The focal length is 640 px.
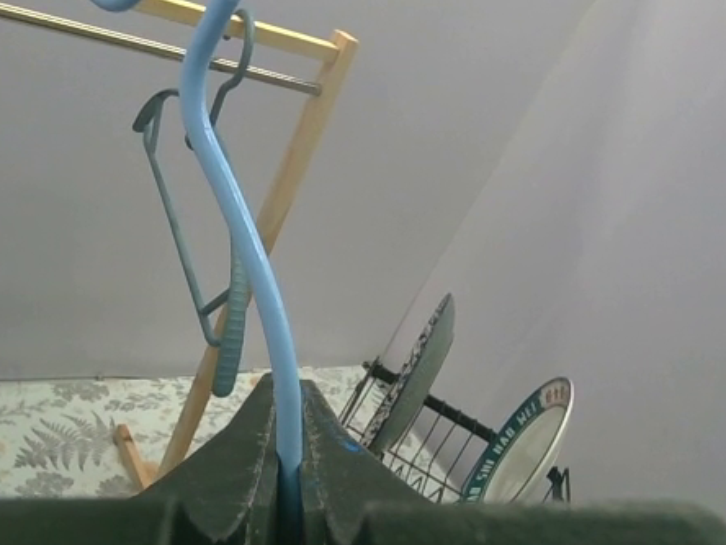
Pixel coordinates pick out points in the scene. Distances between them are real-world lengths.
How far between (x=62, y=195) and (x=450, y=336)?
49.1 cm

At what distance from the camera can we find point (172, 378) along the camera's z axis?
39.48 inches

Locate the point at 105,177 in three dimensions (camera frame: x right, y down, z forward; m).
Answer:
(-0.319, -0.118, 0.773)

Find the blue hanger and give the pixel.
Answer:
(254, 267)

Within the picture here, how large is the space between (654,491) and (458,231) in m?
0.52

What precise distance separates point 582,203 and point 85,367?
0.79 m

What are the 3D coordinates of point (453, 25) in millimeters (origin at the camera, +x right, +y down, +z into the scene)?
(122, -337, 915)

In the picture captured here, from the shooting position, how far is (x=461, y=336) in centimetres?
116.0

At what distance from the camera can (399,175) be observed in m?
1.03

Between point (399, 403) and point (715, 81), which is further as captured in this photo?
point (715, 81)

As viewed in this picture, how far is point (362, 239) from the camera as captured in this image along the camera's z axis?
1.07 meters

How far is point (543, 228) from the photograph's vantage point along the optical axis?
104.9 centimetres

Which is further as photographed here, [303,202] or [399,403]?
[303,202]

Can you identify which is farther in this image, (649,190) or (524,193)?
(524,193)

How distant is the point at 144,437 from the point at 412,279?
0.57 metres

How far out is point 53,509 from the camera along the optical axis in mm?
31

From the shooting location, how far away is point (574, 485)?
97.6 cm

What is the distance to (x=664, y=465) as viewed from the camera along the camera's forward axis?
0.88 m
